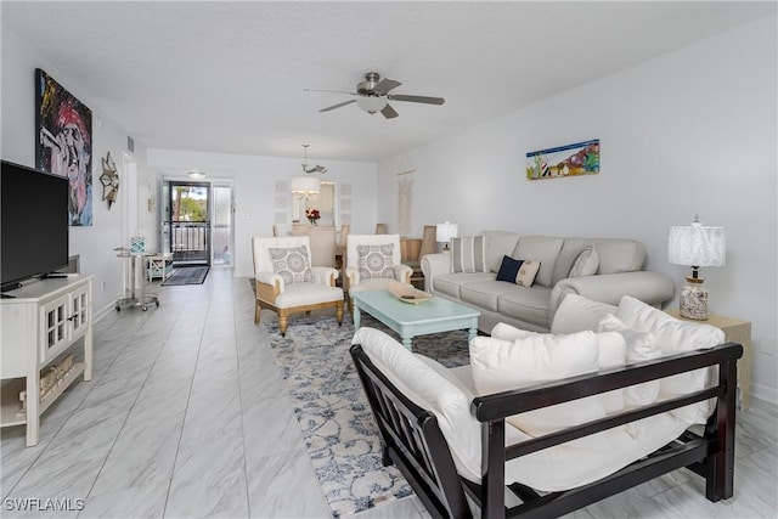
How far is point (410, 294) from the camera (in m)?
3.566
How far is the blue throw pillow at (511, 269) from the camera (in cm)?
416.0
